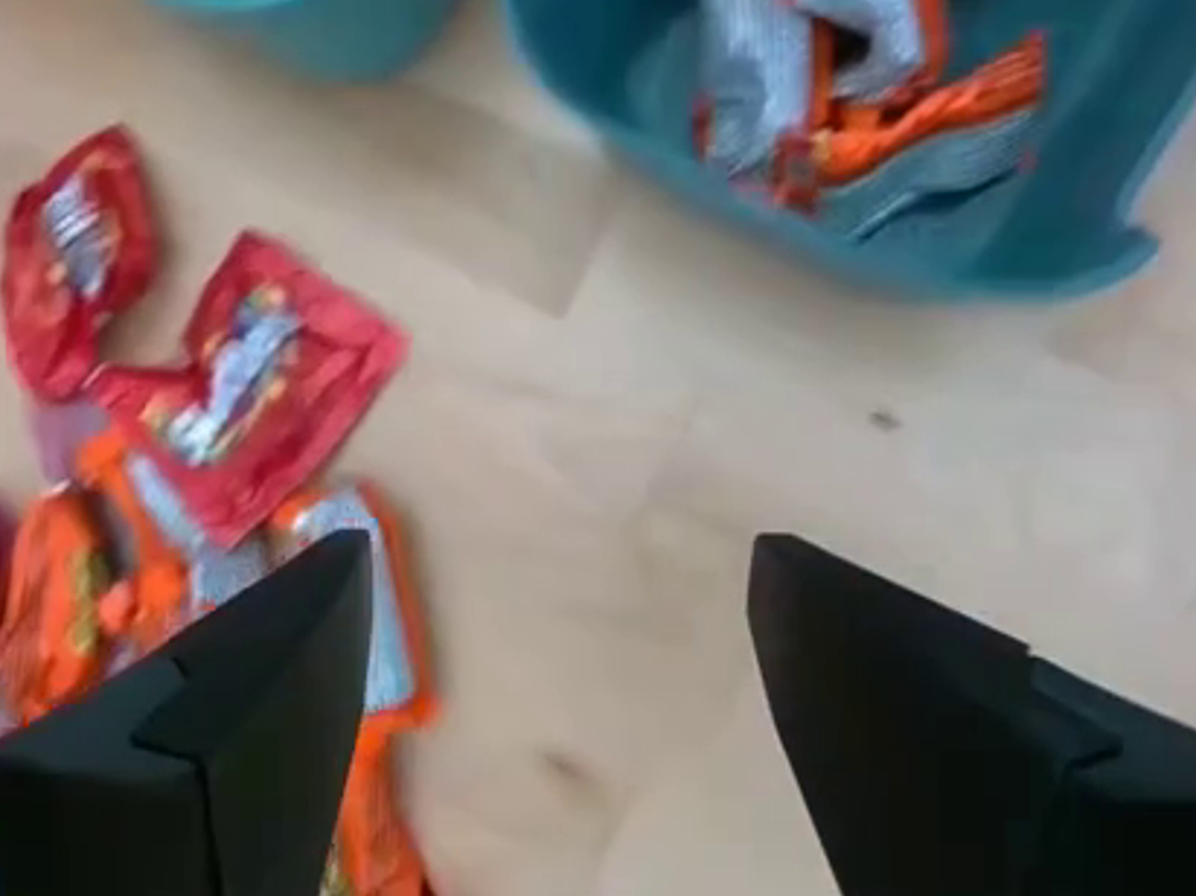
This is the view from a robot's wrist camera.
Jaw opening for the red candy packet at [80, 228]?
7.6 centimetres
From where this photo was taken, how far away is the red candy packet at [80, 228]?
30.1 centimetres
